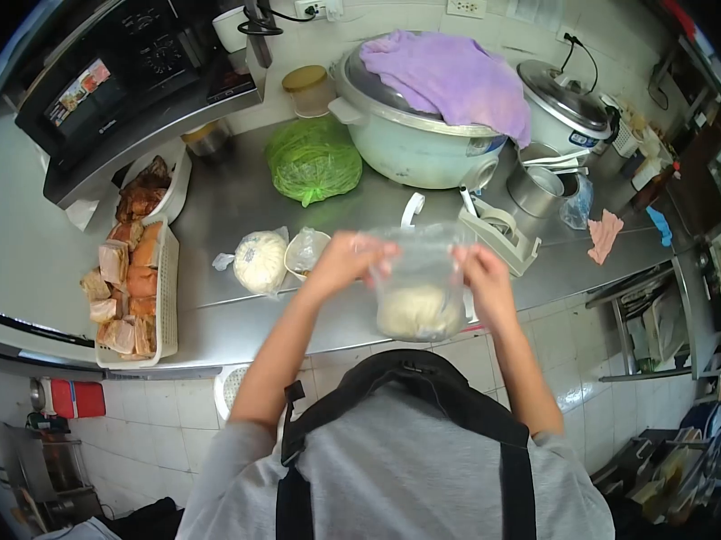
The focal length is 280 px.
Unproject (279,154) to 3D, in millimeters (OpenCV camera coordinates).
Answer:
(-191, -275, 599)

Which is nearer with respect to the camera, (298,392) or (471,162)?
(298,392)

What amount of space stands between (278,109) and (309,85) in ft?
0.671

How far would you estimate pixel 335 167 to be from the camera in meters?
0.608

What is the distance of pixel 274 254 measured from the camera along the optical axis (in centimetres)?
58.0

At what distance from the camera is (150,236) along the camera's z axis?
1.817 feet

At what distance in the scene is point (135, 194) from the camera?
0.574 m

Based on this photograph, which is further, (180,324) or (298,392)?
(180,324)

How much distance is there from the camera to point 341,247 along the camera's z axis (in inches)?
13.90

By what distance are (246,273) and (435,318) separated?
16.06 inches

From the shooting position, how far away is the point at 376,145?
0.560 meters

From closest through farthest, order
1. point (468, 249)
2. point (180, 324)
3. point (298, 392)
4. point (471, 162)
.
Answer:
point (298, 392), point (468, 249), point (471, 162), point (180, 324)

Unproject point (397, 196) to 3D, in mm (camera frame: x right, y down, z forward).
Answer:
(94, -188, 685)

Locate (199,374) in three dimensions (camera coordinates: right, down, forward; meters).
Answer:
(-0.792, 0.509, 1.128)

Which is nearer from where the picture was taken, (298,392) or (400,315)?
(298,392)

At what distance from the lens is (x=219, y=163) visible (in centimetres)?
76.6

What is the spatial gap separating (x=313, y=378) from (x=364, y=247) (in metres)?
1.120

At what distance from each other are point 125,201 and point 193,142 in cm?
28.2

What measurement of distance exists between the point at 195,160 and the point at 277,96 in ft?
1.108

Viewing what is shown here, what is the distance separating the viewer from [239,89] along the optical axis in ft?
1.024

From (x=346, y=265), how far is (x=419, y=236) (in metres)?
0.100

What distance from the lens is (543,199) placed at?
1.995 ft

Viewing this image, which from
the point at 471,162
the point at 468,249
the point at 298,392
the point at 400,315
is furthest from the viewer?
the point at 471,162
